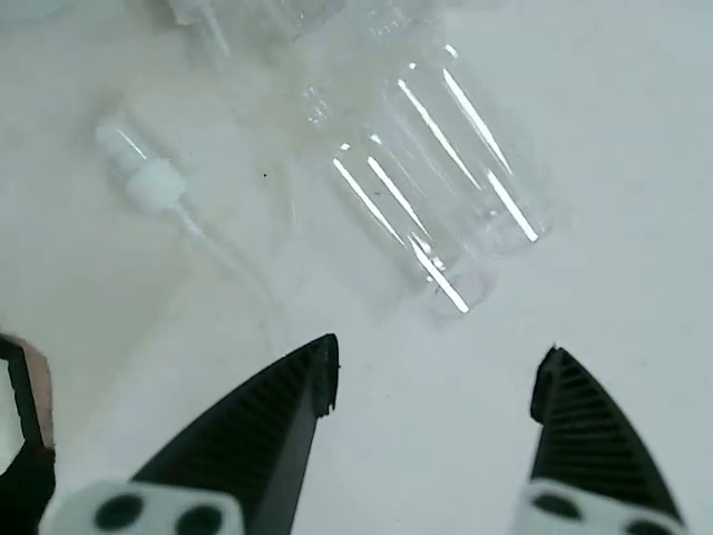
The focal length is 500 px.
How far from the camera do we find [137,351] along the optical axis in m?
0.239

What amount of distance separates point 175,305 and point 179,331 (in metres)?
0.013

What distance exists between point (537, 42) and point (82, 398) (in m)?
0.265

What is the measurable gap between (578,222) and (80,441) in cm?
26.9

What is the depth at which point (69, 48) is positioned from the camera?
191 millimetres

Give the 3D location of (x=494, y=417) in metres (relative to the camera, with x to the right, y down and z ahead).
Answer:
(0.071, 0.083, 0.278)

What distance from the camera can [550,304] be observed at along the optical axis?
0.258 meters

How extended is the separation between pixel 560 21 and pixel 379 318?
0.502 feet

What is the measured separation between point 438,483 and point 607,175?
19.0 centimetres

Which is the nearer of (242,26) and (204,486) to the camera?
(204,486)

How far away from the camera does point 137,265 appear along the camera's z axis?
0.735ft

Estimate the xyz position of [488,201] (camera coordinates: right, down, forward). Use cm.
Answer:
(5.7, -3.1, 23.4)

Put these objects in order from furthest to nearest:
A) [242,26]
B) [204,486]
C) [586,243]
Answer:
[586,243], [242,26], [204,486]

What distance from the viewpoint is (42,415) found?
0.802 ft

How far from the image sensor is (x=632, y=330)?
10.61 inches

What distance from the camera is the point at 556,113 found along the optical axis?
0.224m

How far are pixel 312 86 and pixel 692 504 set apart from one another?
1.129 ft

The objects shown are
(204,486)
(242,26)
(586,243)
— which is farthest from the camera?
(586,243)

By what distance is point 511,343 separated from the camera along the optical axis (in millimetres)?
263

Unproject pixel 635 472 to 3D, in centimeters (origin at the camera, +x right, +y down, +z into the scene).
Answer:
(4.3, 3.3, 8.1)

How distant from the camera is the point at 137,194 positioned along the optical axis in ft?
0.699

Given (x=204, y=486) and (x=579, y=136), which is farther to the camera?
(x=579, y=136)

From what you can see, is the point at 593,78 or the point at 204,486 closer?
the point at 204,486
